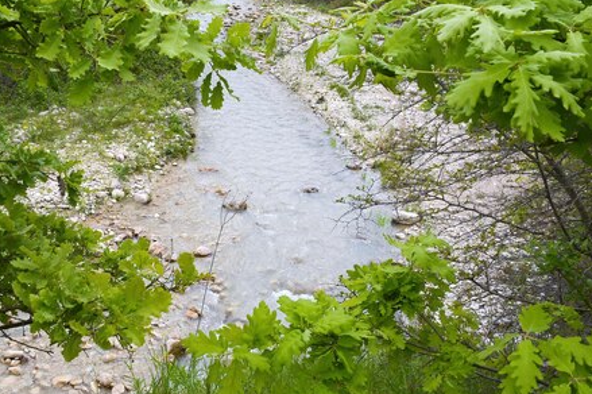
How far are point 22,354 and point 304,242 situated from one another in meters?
3.47

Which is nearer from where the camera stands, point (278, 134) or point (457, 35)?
point (457, 35)

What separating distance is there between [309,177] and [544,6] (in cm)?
748

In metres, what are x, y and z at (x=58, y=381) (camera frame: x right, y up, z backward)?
(-2.04, -1.58, -4.85)

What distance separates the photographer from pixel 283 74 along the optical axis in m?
13.8

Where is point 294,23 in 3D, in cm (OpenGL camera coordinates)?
(-1, 51, -168)

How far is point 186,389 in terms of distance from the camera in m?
4.17

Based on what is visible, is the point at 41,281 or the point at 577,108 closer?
the point at 577,108

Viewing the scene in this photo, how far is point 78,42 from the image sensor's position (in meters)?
1.62

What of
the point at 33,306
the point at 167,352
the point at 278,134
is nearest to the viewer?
the point at 33,306

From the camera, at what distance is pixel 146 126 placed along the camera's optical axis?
389 inches

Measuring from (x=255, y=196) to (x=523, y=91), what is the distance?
7.18 meters

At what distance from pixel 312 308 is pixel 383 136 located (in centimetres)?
797

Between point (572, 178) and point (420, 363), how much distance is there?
64.7 inches

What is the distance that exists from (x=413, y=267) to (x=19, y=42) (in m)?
1.61

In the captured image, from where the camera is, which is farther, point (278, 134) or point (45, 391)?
point (278, 134)

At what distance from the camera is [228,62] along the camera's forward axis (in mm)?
1687

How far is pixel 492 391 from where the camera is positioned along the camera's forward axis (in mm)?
3728

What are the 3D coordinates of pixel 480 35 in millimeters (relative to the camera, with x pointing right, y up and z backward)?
(378, 331, -1199)

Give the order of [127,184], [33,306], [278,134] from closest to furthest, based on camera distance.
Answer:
[33,306] → [127,184] → [278,134]

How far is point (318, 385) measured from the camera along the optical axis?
162cm

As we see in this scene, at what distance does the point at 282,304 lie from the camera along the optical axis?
5.61 feet

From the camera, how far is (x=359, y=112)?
10.9m
